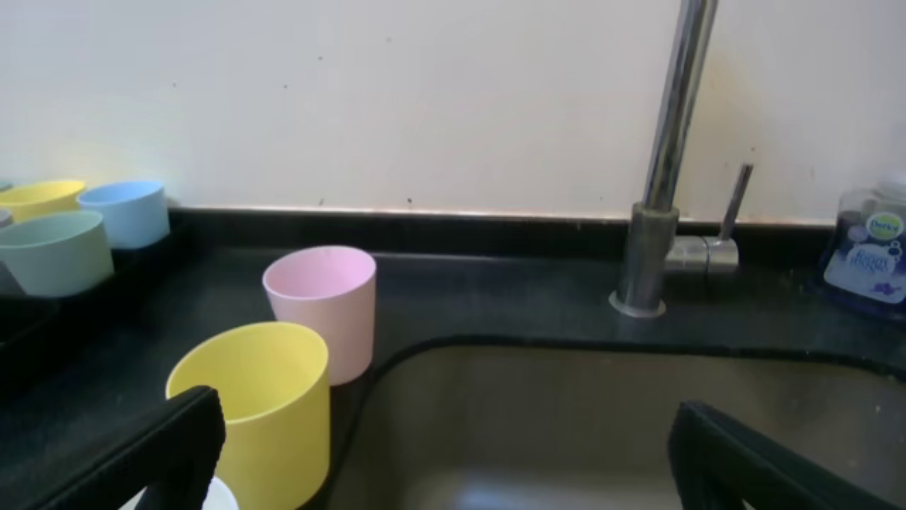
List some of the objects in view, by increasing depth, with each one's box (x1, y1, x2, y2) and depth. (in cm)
- yellow cup: [166, 322, 330, 510]; 26.8 cm
- black tray: [0, 222, 197, 398]; 33.4 cm
- pink cup: [263, 246, 377, 385]; 34.7 cm
- light green cup: [0, 211, 113, 298]; 36.4 cm
- metal faucet: [610, 0, 752, 319]; 37.7 cm
- soap bottle: [818, 173, 906, 322]; 40.4 cm
- sink basin: [328, 346, 906, 510]; 40.6 cm
- yellow cup: [0, 180, 85, 222]; 43.6 cm
- light blue cup: [76, 181, 170, 249]; 44.4 cm

